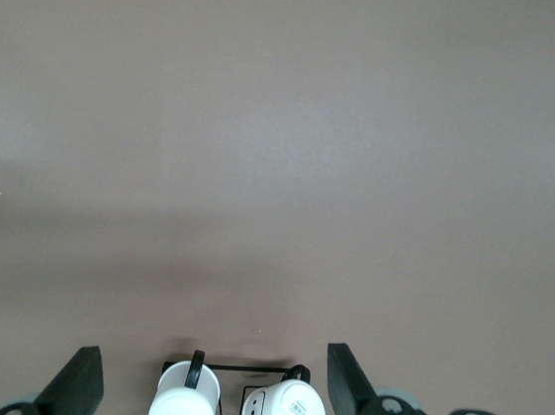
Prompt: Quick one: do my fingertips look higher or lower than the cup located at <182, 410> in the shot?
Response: higher

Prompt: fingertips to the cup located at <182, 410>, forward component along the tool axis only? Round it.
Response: 31 cm

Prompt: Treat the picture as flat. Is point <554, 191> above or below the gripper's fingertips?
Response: above

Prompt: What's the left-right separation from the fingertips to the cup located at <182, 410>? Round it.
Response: 6 cm to the left

